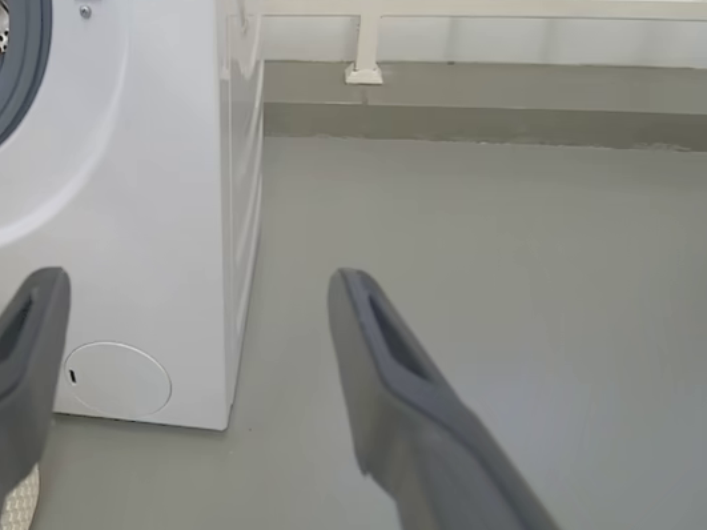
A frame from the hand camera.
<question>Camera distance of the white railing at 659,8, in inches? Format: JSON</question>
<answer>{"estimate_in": 46.9}</answer>
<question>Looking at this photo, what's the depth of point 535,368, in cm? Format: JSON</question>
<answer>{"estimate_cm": 77.6}</answer>
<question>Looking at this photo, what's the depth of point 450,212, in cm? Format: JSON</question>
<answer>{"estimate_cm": 103.2}</answer>
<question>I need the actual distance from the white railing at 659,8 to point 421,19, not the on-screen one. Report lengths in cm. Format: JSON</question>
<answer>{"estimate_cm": 37.6}</answer>
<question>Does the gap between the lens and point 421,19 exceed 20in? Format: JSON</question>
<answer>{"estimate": true}</answer>
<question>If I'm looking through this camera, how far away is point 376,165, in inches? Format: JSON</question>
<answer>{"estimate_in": 44.6}</answer>
